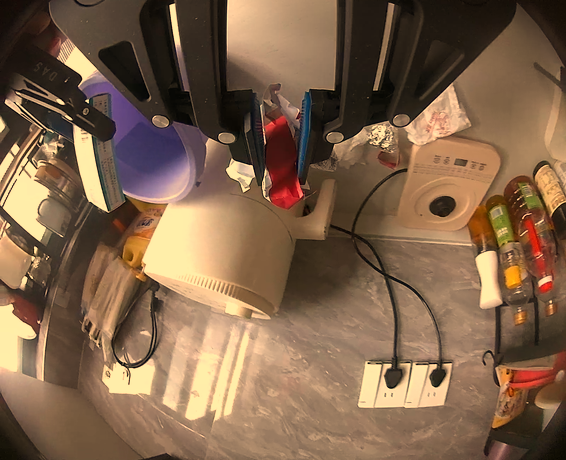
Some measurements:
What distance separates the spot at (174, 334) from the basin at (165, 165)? 37.8 centimeters
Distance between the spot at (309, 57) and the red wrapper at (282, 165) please 20.9 centimeters
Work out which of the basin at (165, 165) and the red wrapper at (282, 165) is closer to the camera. the red wrapper
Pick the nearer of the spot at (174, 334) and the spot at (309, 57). the spot at (309, 57)
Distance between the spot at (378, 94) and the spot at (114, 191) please 20.5 centimeters
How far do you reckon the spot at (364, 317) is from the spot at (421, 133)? 32.0 centimeters
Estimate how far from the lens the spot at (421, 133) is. 22.9 centimeters
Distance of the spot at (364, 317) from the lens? 35.9 centimeters
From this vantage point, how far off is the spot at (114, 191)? 14.9 centimeters
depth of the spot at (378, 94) 6.1 centimeters
